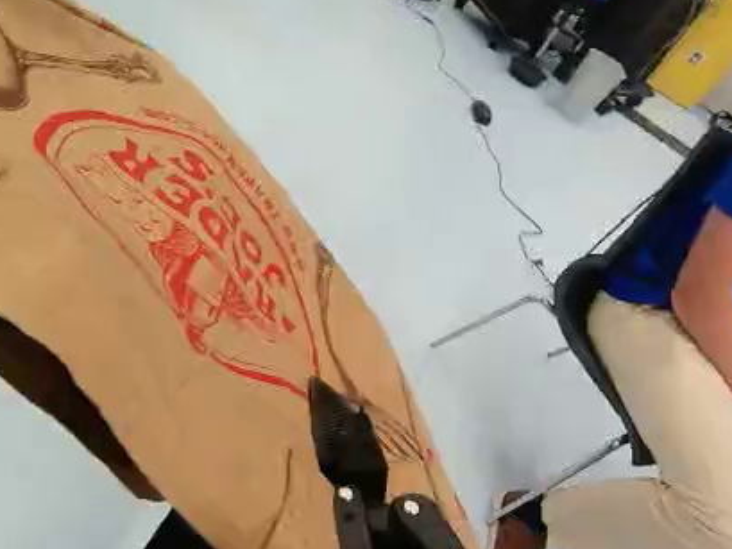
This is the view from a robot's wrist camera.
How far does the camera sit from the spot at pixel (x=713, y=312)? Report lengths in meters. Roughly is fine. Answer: 0.78 m
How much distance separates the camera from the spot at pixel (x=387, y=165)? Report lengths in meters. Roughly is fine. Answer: 1.90 m
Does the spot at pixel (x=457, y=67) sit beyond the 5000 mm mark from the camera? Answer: no
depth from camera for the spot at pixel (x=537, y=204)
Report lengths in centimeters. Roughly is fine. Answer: 225 cm
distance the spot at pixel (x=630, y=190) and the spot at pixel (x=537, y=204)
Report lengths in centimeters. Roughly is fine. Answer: 101 cm
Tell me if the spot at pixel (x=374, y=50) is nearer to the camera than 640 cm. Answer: yes
